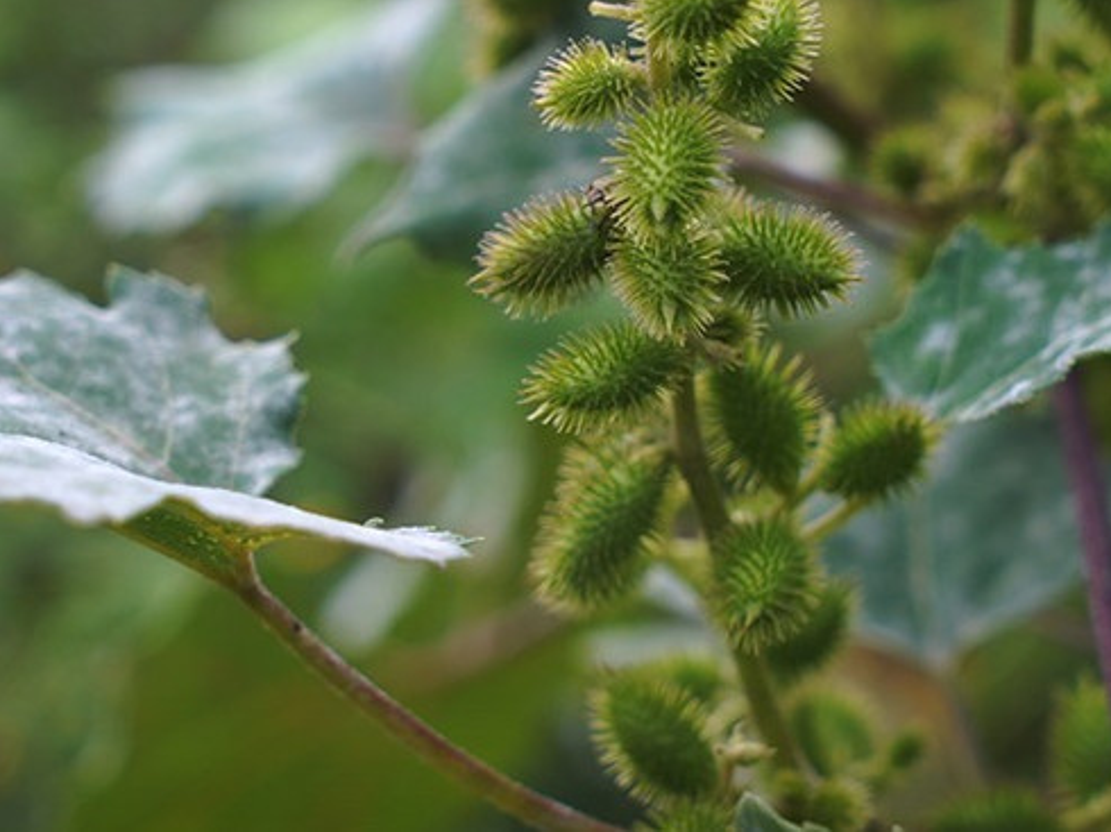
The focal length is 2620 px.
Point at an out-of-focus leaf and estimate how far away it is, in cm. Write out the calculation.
Pixel: (266, 116)
Edge pixels: (94, 202), (452, 12)
Size in the image = sqrt((452 - 94)^2 + (202 - 12)^2) = 405 px
Actual size ≈ 7.9 cm
Depth = focal length * actual size / size in the image = 2620 * 7.9 / 405 = 51.1 cm
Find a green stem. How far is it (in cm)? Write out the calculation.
Pixel: (719, 531)
Edge pixels: (679, 391), (787, 767)
Size in the image = sqrt((787 - 679)^2 + (767 - 391)^2) = 391 px
Actual size ≈ 4.5 cm
Depth = focal length * actual size / size in the image = 2620 * 4.5 / 391 = 30.2 cm
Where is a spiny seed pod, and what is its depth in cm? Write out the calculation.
Pixel: (599, 527)
Edge pixels: (561, 606), (635, 452)
Size in the image = sqrt((635 - 561)^2 + (606 - 452)^2) = 171 px
Actual size ≈ 2.0 cm
Depth = focal length * actual size / size in the image = 2620 * 2.0 / 171 = 30.6 cm
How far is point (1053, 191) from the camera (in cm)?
35.3
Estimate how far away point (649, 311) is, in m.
0.28
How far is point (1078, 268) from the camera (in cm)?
32.9
